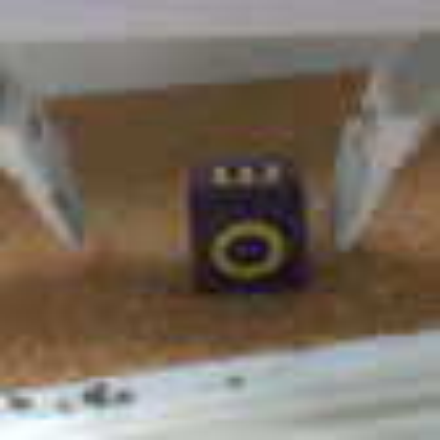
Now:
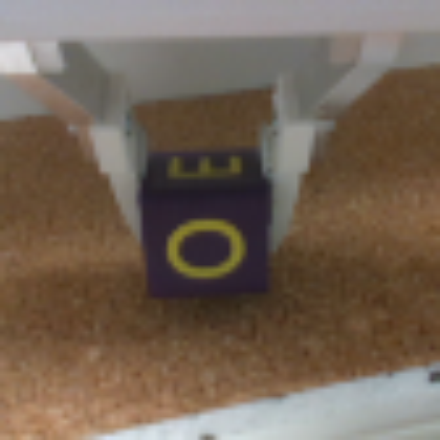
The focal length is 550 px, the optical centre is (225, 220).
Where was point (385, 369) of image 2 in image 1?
[405, 327]
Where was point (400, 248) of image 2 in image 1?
[424, 225]
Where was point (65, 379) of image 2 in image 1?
[107, 324]
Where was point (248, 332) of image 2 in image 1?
[276, 292]
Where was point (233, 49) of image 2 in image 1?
[266, 38]
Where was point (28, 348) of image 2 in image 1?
[73, 297]
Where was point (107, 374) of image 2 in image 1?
[145, 321]
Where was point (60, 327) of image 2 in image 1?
[101, 280]
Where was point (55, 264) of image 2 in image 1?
[95, 227]
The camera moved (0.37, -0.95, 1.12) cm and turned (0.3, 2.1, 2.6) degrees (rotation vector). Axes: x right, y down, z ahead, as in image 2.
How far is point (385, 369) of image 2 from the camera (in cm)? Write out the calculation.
In image 1: (405, 327)
Lens distortion: small
Without the rotation = (405, 327) rotated by (-0.3, -2.1, -2.6) degrees = (388, 321)
Shift in y = 321 - 369 = -48 px
Pixels from centre = 321 - 220 = 101 px
Depth = (focal length * move down - pixels from centre * move ahead) / shift = (550 * (-0.95) - 101 * 1.12) / (-48) = (-522.5 - 113.12) / (-48) = -635.62 / (-48) = 13.2 cm
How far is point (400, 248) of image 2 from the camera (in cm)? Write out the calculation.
In image 1: (424, 225)
Lens distortion: small
Without the rotation = (424, 225) rotated by (-0.3, -2.1, -2.6) degrees = (402, 219)
Shift in y = 219 - 248 = -29 px
Pixels from centre = 219 - 220 = -1 px
Depth = (focal length * move down - pixels from centre * move ahead) / shift = (550 * (-0.95) - (-1) * 1.12) / (-29) = (-522.5 - (-1.12)) / (-29) = -521.38 / (-29) = 18.0 cm
